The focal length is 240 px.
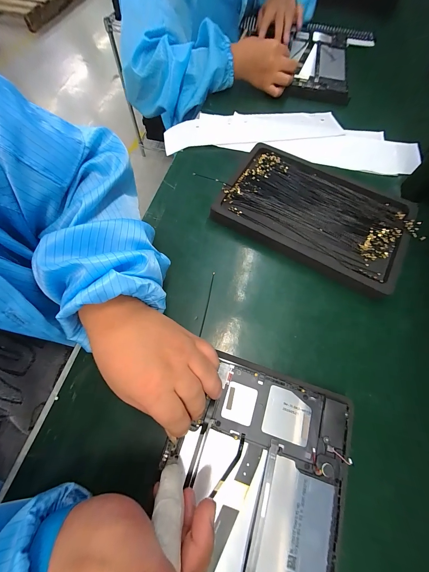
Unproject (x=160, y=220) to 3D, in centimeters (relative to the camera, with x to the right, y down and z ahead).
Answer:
(-7.4, -9.0, 32.9)

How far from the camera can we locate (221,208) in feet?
1.049

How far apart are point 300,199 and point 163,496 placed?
35.3 cm

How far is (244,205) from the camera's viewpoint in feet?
1.085

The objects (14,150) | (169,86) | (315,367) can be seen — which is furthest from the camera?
(169,86)

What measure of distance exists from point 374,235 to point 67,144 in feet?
1.154

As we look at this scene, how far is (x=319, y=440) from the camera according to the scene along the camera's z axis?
0.208 m

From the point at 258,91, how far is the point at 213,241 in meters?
0.338

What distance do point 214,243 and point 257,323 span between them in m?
0.120

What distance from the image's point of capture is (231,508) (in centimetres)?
18.8

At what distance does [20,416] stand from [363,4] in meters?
1.127

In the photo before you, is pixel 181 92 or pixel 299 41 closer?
pixel 181 92

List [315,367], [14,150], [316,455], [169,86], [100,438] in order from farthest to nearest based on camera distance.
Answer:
1. [169,86]
2. [315,367]
3. [100,438]
4. [316,455]
5. [14,150]

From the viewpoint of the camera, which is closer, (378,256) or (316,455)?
(316,455)

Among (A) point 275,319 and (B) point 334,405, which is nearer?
(B) point 334,405

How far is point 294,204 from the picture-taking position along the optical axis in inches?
13.08

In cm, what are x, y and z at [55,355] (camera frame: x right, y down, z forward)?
(-16.8, 7.4, 25.0)

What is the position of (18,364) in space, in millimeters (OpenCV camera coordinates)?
(-179, 72, 218)

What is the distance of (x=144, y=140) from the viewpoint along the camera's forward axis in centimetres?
141.9

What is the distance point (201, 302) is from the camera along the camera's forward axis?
285 mm

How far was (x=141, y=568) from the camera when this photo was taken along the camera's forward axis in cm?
11.3

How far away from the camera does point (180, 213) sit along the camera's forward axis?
33.4cm

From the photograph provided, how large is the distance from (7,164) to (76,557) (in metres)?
0.241
